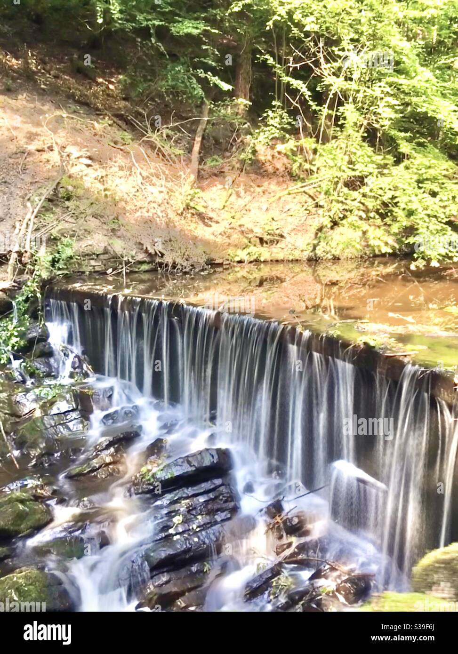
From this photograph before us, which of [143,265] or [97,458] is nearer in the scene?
[97,458]

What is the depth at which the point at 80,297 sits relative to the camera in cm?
863

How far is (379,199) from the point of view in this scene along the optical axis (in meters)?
10.9

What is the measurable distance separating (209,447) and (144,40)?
39.9ft

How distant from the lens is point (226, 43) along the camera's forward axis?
546 inches

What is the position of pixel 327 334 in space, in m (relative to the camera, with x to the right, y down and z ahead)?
(1.16, 0.09, 5.96)

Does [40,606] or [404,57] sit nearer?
[40,606]

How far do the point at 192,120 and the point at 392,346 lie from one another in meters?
10.5

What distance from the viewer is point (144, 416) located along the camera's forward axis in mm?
7836

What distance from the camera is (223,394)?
290 inches

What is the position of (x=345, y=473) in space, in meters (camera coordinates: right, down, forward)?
(1.34, 1.69, 5.82)

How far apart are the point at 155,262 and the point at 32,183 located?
3.03 meters

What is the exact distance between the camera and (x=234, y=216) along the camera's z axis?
12.3 meters

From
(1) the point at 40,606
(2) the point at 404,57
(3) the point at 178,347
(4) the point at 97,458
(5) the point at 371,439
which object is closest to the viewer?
(1) the point at 40,606

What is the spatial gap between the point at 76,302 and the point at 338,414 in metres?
5.01

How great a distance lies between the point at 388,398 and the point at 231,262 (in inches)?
274

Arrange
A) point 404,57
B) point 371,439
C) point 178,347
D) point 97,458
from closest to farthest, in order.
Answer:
point 371,439 → point 97,458 → point 178,347 → point 404,57

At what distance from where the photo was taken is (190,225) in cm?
1173

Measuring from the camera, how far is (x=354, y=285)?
9.46 m

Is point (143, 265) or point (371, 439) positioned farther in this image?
point (143, 265)

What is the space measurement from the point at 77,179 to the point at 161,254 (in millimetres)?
2534

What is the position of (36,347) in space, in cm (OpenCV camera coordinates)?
(-321, 35, 840)

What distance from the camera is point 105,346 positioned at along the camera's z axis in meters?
8.66
